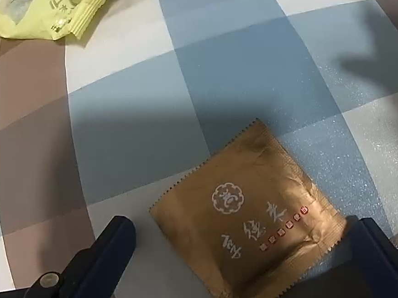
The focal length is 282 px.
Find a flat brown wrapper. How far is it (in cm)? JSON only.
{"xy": [249, 218], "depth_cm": 10.1}
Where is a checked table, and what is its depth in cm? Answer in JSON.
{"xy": [223, 27], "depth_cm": 13.4}
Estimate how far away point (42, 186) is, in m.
0.11
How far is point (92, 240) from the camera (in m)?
0.11
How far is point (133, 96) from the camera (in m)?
0.12
